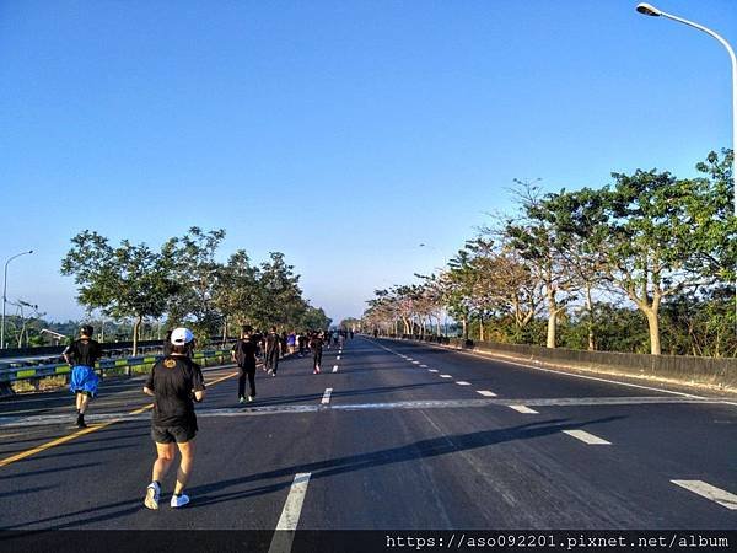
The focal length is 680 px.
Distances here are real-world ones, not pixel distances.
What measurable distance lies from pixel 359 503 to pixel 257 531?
116 cm

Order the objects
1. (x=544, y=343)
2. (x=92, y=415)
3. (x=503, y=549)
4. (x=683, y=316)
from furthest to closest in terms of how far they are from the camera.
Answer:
1. (x=544, y=343)
2. (x=683, y=316)
3. (x=92, y=415)
4. (x=503, y=549)

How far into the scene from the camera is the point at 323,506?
6387 mm

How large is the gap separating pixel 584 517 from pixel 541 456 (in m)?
2.79

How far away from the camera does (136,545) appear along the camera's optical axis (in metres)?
5.38

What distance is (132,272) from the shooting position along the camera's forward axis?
2992 cm

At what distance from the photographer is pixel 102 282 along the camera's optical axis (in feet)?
95.6

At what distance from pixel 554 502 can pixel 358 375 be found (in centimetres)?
1754

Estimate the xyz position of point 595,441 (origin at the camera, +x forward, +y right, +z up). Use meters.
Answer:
(9.65, 3.23, -2.35)

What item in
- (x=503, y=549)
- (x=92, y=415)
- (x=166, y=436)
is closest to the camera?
(x=503, y=549)

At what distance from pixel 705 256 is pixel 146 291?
23.1 meters

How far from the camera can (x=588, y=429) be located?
10828 mm

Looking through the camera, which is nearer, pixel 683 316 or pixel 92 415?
pixel 92 415

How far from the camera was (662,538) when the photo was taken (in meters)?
5.31

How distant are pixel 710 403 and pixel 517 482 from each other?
931 cm

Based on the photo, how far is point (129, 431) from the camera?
445 inches

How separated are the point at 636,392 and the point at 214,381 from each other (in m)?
12.8

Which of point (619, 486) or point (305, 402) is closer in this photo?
point (619, 486)

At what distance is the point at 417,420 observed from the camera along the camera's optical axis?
11906 millimetres

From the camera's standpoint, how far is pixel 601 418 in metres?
12.1

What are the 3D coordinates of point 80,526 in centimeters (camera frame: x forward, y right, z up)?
(591, -251, -218)

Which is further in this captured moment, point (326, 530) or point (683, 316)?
point (683, 316)

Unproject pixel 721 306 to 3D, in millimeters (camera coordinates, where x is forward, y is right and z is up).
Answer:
(29391, 15313, -1305)
